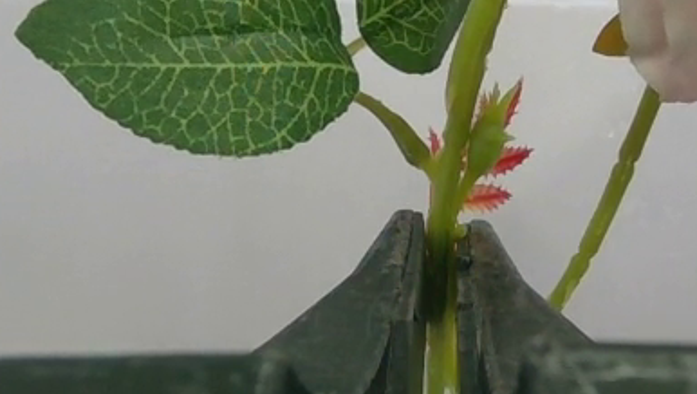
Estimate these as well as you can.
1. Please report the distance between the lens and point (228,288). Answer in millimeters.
Approximately 717 millimeters
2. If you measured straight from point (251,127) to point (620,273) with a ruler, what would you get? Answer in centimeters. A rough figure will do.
Approximately 74 centimeters
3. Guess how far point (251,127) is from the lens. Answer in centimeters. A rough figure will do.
Approximately 10 centimeters
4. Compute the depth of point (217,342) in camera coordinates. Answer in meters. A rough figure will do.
Approximately 0.73 meters
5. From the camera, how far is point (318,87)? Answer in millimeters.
Approximately 105 millimeters
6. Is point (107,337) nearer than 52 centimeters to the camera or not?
No
